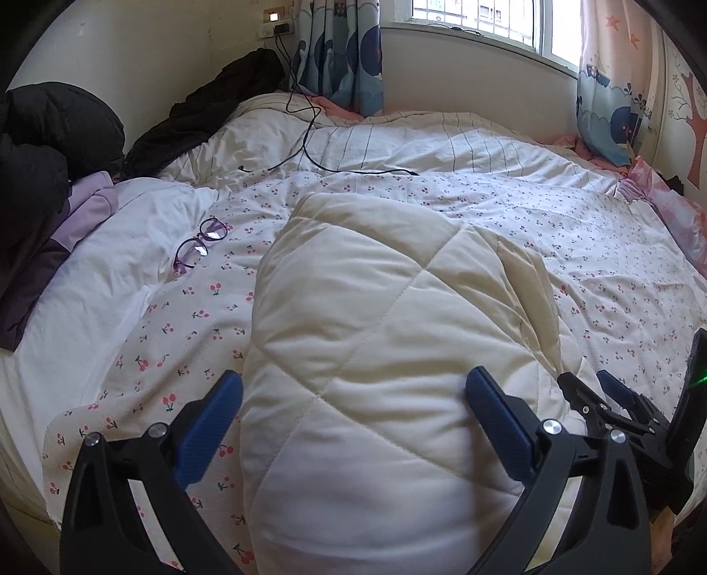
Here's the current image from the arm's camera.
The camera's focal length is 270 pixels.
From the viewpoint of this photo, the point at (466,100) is 31.5 inches away.
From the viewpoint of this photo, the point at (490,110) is 32.0 inches away.
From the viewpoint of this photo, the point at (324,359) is 4.3 inches away.
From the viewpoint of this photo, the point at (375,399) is 4.0 inches away.
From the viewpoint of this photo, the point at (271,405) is 4.2 inches away.
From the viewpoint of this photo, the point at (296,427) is 3.9 inches away.
